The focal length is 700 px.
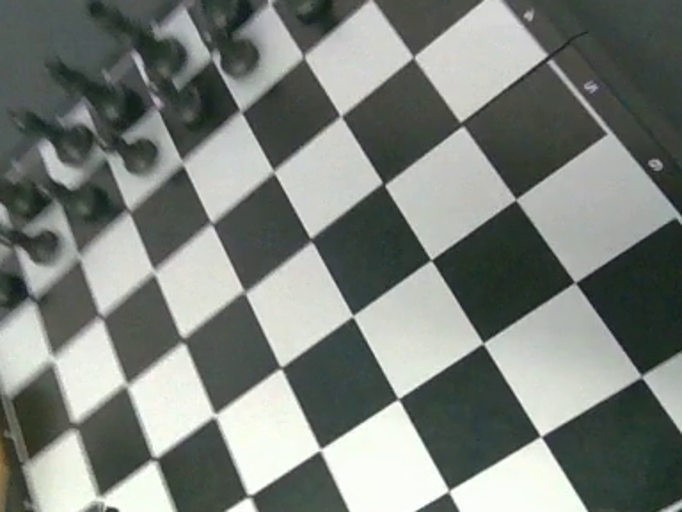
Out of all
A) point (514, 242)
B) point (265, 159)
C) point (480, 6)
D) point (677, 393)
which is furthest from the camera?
point (265, 159)

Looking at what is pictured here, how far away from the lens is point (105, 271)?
286 millimetres

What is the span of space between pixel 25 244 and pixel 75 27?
0.411ft

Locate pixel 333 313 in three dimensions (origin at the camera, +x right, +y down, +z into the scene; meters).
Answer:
(-0.003, 0.019, 0.231)

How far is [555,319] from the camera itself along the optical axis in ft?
0.650

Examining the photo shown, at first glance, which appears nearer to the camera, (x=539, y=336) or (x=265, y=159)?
(x=539, y=336)

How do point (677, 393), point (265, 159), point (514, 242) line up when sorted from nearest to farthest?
point (677, 393) < point (514, 242) < point (265, 159)

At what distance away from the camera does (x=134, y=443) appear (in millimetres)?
258

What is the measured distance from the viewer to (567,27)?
0.719 ft

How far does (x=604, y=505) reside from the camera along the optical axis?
7.07 inches

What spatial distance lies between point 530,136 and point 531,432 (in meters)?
0.089

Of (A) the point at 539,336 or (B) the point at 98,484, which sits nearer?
(A) the point at 539,336

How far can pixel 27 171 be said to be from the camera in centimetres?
32.5

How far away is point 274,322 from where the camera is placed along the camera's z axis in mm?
242

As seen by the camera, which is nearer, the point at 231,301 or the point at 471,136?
the point at 471,136

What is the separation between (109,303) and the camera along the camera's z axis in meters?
0.281

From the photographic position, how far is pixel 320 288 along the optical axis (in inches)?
9.29

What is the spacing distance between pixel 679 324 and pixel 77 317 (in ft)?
0.742

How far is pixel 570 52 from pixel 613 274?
0.232 feet

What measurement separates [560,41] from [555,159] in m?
0.038

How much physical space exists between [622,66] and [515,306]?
0.085 m

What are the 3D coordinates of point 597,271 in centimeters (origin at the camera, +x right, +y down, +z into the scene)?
(7.2, 0.4, 19.6)

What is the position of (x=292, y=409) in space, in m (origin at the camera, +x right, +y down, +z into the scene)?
(-0.016, 0.052, 0.230)
